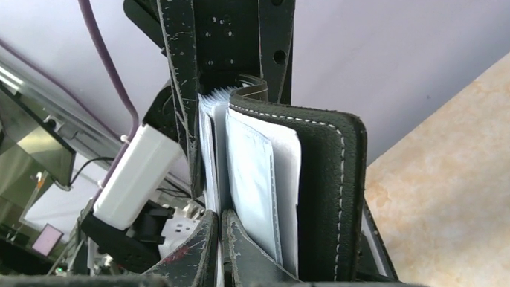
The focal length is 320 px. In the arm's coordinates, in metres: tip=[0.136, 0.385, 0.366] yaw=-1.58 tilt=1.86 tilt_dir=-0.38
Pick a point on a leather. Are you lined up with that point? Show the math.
Leather: pixel (331, 131)
Spot straight below the gripper: below the image
Error right in the image: about 0.061 m
Error up in the image: about -0.051 m (measured parallel to the ground, though from here the point appears above the landing spot)
Image right, in the arm's axes = (cos(yaw), sin(yaw)) = (cos(-1.58), sin(-1.58)) = (-0.009, -1.000)
Image up, in the arm's axes = (-sin(yaw), cos(yaw)) = (1.000, -0.009)
Move = error right * image right + error up * image up = 0.061 * (-0.009, -1.000) + (-0.051) * (1.000, -0.009) = (-0.052, -0.061) m
Target = tip + move = (0.136, 0.385) + (-0.052, -0.061) = (0.084, 0.324) m
Length of the move = sqrt((-0.052)^2 + (-0.061)^2) = 0.080 m
Lined up (within 0.02 m)? 0.080 >= 0.02, so no
